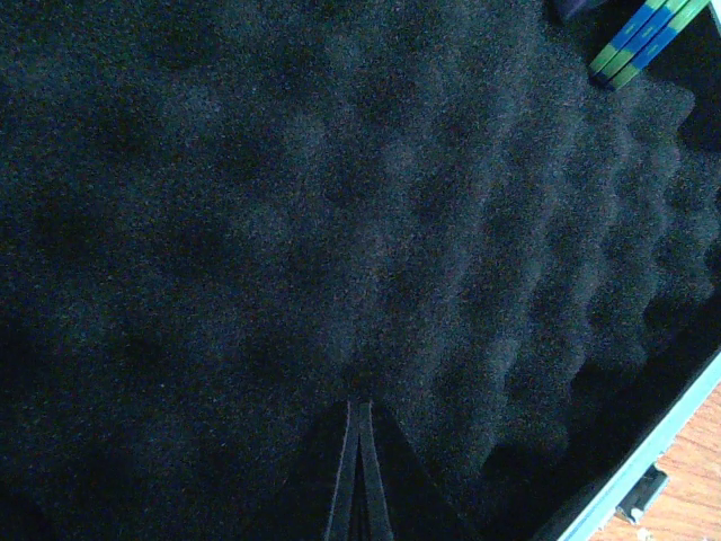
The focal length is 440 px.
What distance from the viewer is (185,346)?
9.7 cm

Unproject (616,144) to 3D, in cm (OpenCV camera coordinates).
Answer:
(8.7, -4.3, 14.6)

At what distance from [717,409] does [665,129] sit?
0.316 feet

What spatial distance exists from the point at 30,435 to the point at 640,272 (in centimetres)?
17.2

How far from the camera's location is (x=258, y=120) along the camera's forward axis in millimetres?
108

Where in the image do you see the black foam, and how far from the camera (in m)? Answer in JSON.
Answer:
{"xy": [281, 225], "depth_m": 0.107}

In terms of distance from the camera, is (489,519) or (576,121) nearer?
(489,519)

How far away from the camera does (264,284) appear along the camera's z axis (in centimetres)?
10.5

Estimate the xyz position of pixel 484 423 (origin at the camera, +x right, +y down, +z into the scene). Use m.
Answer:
(0.034, 0.040, 0.118)

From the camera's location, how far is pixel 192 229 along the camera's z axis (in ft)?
0.328

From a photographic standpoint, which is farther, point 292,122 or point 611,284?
point 611,284

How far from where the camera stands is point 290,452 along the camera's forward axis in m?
0.100

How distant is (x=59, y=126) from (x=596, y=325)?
6.01 inches

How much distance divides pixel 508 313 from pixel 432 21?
0.086m

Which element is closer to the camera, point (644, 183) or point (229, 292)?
point (229, 292)

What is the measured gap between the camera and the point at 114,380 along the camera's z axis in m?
0.092

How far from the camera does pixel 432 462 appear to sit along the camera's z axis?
0.109 metres

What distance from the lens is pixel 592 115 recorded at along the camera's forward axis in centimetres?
14.4
